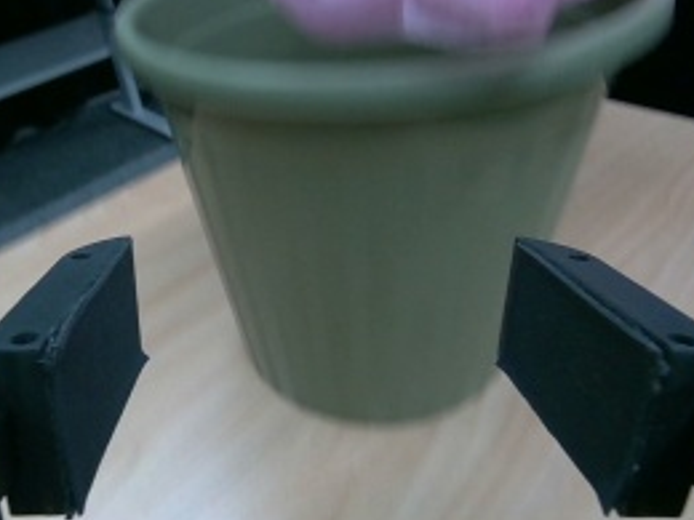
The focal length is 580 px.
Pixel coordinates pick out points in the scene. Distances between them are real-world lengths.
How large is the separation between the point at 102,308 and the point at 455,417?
26.1 centimetres

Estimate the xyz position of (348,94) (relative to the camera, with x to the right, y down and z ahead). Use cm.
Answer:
(0.0, -5.0, 17.9)

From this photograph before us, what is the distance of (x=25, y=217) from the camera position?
1.626 metres

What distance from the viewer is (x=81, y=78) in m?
2.086

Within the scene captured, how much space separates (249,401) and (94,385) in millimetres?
251

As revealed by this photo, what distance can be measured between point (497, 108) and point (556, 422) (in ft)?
0.414

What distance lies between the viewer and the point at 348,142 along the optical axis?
19.2 centimetres

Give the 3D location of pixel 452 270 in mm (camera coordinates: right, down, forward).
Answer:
(42, 4, 245)

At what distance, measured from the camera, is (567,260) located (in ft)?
0.305

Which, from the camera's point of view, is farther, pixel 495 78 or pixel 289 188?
pixel 289 188

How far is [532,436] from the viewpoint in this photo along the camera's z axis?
306 mm

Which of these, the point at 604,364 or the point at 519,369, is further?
the point at 519,369

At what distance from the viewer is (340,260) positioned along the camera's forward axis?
0.230 m

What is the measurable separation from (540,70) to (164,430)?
0.821ft

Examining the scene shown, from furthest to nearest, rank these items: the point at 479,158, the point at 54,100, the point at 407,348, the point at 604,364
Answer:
the point at 54,100, the point at 407,348, the point at 479,158, the point at 604,364

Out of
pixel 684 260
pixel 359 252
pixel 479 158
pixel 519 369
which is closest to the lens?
pixel 519 369

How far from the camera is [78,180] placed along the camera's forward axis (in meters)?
1.783

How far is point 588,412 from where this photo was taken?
84 mm

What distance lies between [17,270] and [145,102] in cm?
191.7

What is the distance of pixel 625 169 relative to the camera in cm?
49.8

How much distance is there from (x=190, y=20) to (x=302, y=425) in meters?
0.222

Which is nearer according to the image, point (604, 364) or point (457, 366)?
point (604, 364)

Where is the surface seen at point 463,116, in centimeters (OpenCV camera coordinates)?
(3.6, -4.6, 19.2)
